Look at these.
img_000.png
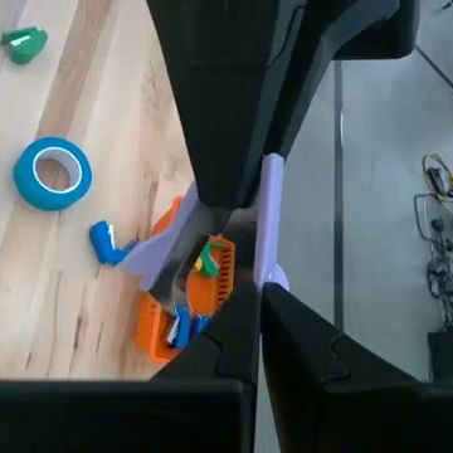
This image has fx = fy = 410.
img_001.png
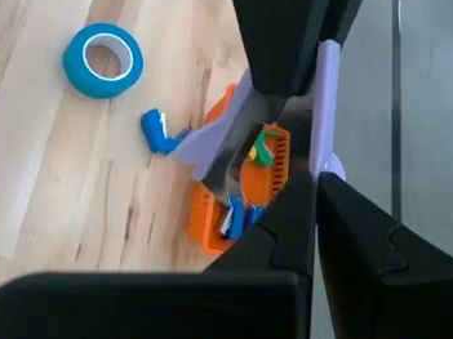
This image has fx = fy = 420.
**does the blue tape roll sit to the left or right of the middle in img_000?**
left

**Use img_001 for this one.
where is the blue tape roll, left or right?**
left

